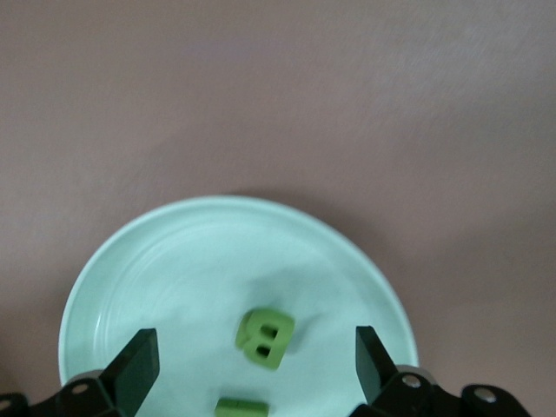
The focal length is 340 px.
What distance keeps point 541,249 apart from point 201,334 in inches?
7.83

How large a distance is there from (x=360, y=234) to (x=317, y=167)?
0.046 metres

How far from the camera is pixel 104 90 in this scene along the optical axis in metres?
0.197

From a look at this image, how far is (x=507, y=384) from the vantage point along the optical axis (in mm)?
195

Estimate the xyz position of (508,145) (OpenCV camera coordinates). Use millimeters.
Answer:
(122, -34, 178)

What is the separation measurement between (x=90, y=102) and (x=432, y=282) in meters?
0.227

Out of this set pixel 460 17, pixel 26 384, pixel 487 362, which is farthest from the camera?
pixel 26 384

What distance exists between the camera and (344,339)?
0.623 feet

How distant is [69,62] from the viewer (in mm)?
197

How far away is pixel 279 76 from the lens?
0.186 m

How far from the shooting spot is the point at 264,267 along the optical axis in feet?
0.620

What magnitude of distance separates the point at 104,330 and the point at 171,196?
0.088 m

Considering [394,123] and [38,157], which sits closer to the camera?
[394,123]

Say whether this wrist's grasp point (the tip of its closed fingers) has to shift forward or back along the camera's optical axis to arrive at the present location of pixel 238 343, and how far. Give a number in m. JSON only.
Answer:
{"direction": "forward", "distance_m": 0.025}

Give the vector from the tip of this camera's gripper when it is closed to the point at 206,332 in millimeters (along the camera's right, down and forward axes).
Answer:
(-33, 13, 35)

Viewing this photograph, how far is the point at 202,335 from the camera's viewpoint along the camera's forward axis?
0.199 meters

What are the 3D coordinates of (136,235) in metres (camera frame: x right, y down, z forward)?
(-0.078, 0.014, 0.184)

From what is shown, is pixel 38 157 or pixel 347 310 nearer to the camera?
pixel 347 310

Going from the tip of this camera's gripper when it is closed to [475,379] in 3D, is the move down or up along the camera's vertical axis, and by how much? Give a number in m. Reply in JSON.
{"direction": "down", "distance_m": 0.040}

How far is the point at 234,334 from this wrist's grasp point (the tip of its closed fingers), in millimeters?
39

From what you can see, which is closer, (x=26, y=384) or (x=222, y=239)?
(x=222, y=239)

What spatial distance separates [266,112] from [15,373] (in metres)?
0.246

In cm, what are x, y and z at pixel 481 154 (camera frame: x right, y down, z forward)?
(10.9, -3.0, 18.0)

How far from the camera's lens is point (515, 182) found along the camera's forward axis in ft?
0.591

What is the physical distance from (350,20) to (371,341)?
0.524 ft

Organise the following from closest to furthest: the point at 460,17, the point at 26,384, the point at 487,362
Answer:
the point at 460,17
the point at 487,362
the point at 26,384

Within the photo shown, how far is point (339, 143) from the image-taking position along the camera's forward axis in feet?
0.614
